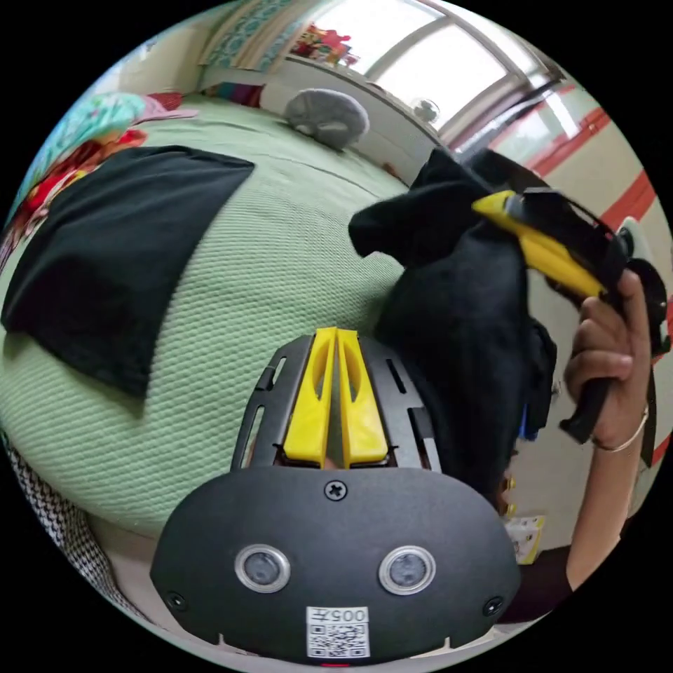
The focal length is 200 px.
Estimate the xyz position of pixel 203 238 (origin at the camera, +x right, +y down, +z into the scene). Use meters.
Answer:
(-0.160, -0.123, 0.179)

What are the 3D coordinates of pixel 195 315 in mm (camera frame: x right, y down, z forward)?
(-142, -27, 161)

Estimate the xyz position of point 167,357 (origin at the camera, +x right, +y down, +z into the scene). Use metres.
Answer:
(-0.156, 0.014, 0.138)

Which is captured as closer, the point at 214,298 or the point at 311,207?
the point at 214,298

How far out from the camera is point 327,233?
30.9 centimetres

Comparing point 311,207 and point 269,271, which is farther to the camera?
point 311,207

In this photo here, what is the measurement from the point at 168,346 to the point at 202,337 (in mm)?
35

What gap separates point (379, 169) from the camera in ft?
3.210

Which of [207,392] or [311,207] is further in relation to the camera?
[311,207]

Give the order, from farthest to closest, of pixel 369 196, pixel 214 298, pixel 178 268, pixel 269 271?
pixel 369 196 → pixel 269 271 → pixel 214 298 → pixel 178 268

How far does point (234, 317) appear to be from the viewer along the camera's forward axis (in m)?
0.183

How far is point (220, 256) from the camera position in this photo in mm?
188

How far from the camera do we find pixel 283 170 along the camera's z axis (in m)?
0.328

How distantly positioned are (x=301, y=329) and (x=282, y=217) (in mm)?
192

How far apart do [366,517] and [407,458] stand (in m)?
0.027

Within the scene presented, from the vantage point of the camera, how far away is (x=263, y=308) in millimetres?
203

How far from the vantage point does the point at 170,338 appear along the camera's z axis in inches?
5.61

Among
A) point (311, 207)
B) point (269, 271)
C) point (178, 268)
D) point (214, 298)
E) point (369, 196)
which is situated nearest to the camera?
point (178, 268)

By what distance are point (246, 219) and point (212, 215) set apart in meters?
0.054

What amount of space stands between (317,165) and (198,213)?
472 mm

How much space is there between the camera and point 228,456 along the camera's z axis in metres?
0.141

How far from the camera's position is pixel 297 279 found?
24.0 centimetres

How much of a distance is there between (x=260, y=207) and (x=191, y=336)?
0.223 metres
